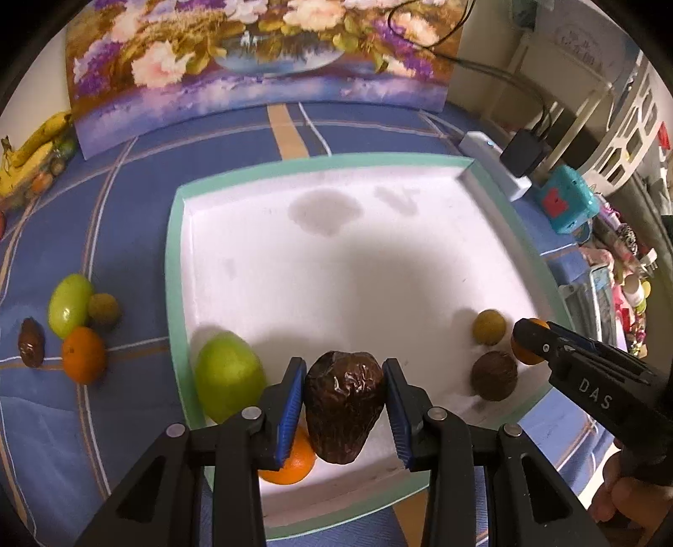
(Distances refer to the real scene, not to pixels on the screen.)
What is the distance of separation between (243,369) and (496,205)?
26.7 centimetres

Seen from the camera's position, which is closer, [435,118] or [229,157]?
[229,157]

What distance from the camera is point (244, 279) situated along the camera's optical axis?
0.532 feet

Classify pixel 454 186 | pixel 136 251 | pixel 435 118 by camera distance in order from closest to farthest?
pixel 136 251
pixel 454 186
pixel 435 118

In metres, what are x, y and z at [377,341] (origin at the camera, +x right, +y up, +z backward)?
(0.024, -0.029, -0.161)

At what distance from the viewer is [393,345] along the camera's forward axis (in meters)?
0.161

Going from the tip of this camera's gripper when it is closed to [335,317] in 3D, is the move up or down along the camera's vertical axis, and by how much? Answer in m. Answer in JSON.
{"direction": "up", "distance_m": 0.021}

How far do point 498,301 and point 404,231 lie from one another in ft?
0.332

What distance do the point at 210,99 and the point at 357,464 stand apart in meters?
0.408

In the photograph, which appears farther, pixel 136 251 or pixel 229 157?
pixel 229 157

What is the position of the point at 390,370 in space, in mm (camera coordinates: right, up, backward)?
(20, -30, -100)

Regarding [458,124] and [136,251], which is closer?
[136,251]

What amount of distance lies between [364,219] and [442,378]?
0.133 meters

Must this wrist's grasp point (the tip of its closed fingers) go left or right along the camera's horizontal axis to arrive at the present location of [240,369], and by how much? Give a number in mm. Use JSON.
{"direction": "left", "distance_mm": 46}

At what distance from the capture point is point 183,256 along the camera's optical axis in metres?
0.152

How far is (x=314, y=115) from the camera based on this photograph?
26.6 cm

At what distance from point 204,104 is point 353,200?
25.4 cm

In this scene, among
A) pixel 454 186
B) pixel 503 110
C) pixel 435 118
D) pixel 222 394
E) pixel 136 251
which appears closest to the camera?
pixel 222 394

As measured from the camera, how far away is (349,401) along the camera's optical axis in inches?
3.50

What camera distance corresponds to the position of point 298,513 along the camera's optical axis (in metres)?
0.108

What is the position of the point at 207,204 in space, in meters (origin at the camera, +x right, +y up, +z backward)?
(-0.103, 0.071, -0.173)

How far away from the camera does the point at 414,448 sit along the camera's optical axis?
61 millimetres

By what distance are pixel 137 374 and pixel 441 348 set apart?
207 mm

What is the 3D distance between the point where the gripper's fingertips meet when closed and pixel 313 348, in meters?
0.027

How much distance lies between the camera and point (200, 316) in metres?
0.147

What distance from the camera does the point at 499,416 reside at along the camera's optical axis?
0.145 meters

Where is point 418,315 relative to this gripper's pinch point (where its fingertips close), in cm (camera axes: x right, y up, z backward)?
(5.5, 2.1, -4.2)
